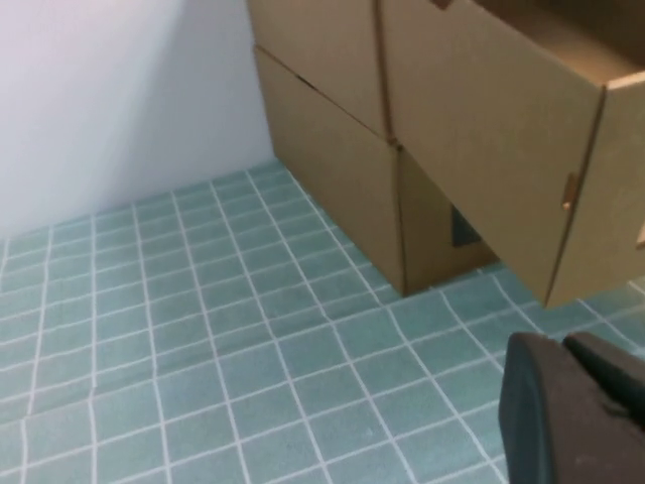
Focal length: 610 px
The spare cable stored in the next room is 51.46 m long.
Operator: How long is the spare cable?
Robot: The spare cable is 51.46 m long.
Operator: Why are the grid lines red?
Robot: They aren't red; they're white.
Operator: Who's closer to the camera, the white wall at x=101, y=101 or the point at x=333, y=141? Return JSON.
Robot: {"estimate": "point at x=333, y=141"}
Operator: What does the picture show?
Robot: A brown boxy structure with a section jutting out stands on a green-blue surface with a white grid, with a pale wall behind and dark gripper parts at the lower right.
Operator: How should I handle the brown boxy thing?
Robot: Gently, without pressing hard on its panels.
